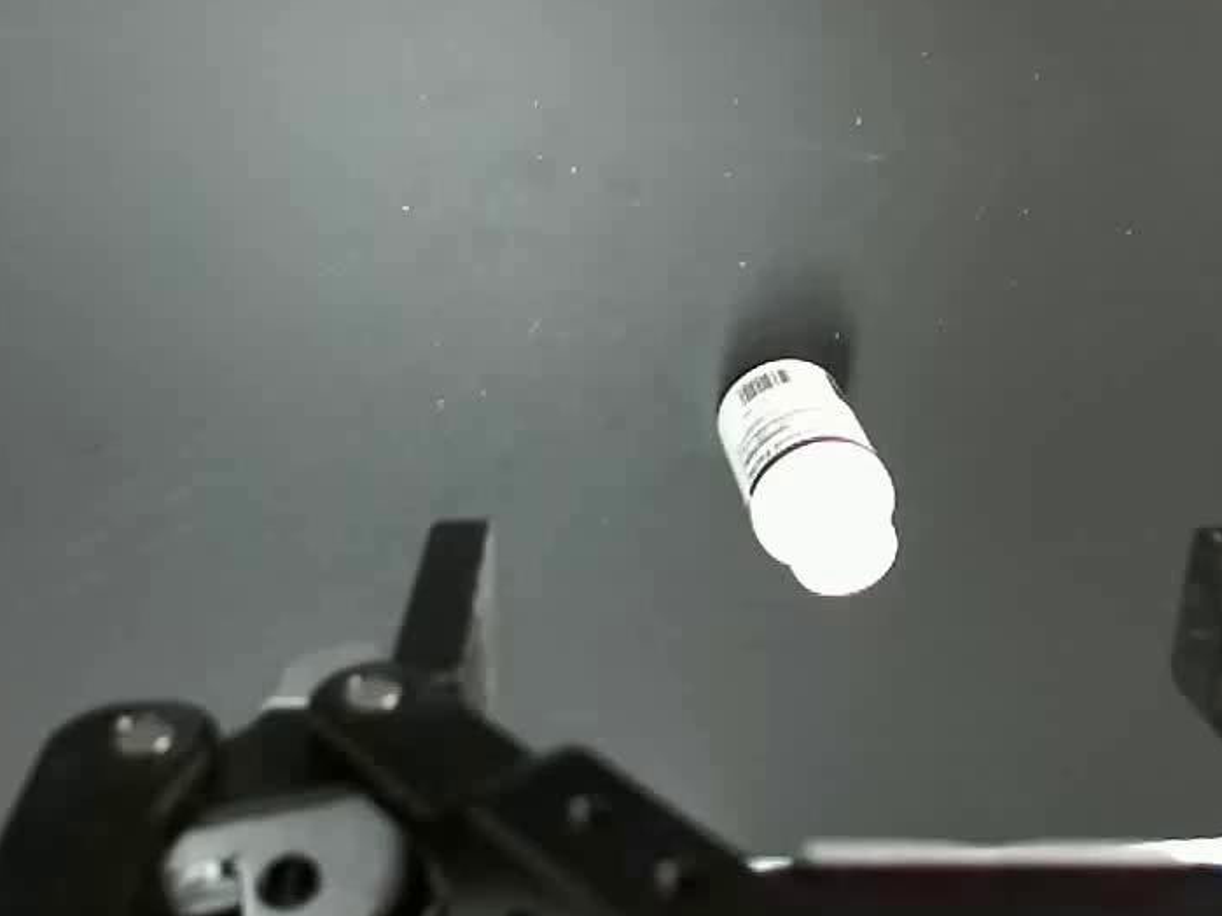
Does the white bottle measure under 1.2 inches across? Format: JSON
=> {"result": false}
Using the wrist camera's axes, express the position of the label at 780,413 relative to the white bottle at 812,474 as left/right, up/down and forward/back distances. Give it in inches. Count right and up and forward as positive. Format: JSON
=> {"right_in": -0.3, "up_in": 0.9, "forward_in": 1.1}
